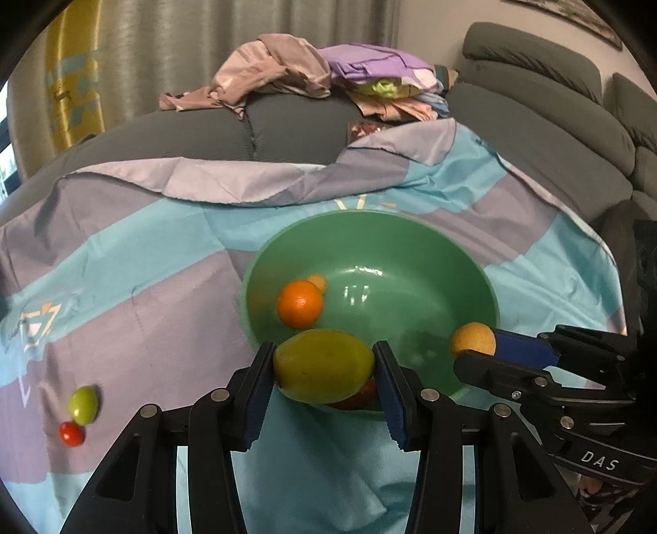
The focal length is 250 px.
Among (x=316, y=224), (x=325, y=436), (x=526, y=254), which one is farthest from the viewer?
(x=526, y=254)

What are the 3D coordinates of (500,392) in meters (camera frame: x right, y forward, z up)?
(0.081, 0.090, -0.052)

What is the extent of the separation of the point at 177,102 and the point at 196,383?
516 mm

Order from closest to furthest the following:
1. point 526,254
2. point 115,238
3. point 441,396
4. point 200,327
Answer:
point 441,396, point 200,327, point 115,238, point 526,254

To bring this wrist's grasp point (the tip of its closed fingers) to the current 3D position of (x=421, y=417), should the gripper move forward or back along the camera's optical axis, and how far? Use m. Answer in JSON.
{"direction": "back", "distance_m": 0.061}

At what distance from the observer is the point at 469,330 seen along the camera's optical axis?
4.75 inches

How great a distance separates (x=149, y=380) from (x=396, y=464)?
0.229 m

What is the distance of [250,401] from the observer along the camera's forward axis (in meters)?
0.075

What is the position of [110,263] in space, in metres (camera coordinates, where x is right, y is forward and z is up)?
(-0.346, 0.292, 0.030)

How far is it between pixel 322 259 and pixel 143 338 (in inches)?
8.31

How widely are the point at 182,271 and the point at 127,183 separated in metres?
0.262

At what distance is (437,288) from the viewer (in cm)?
25.3

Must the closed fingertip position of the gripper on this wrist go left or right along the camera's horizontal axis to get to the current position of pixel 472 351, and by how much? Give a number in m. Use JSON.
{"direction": "right", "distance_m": 0.075}

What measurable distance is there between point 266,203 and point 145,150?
10.49 inches

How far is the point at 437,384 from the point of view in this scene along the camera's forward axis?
192 mm

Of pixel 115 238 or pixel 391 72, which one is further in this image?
pixel 391 72

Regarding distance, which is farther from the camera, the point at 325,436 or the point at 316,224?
the point at 316,224

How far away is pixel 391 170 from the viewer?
0.473 metres

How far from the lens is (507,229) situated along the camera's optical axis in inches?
16.74

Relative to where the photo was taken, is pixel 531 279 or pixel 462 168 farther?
pixel 462 168

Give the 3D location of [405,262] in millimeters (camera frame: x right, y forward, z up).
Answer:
(85, 270, 21)

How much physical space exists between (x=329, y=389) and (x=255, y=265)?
129 millimetres

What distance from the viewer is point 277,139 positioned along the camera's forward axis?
18.01 inches

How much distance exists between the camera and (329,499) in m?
0.120

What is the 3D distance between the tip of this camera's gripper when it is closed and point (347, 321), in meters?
0.121

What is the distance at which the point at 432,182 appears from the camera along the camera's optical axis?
0.491 meters

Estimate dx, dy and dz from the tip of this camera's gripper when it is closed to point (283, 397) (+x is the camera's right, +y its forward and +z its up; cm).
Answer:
(-3.1, 3.6, -4.8)
